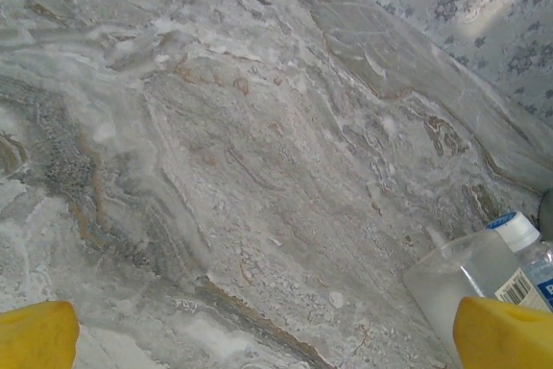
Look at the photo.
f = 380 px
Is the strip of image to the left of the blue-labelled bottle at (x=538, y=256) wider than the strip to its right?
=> yes
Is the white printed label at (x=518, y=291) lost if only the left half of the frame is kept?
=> yes
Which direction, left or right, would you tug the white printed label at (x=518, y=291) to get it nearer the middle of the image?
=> left
